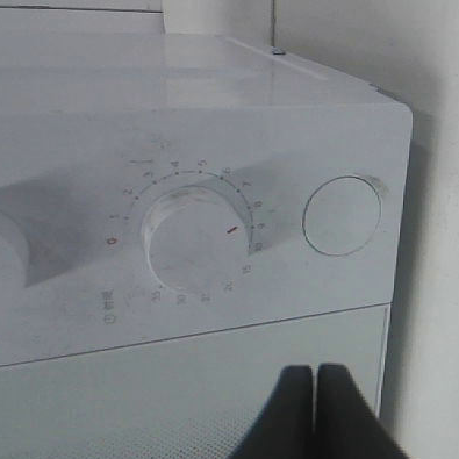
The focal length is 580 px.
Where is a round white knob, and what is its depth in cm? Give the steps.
Position in the image: (196, 237)
Endpoints: (173, 192), (216, 288)
Size in the image = √((216 − 173)² + (288 − 192)²) = 105 px
True size ≈ 3.8 cm
Distance from the camera = focal length × true size ÷ size in the image = 580 × 3.8 ÷ 105 = 21.0 cm
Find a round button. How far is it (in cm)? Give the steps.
Position in the image: (344, 209)
Endpoints: (342, 178), (342, 255)
Size in the image = 255 − 178 = 77 px
True size ≈ 3.4 cm
Distance from the camera = focal length × true size ÷ size in the image = 580 × 3.4 ÷ 77 = 25.6 cm
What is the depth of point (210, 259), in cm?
21.2
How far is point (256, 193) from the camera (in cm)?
22.5
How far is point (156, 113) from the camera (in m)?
0.202
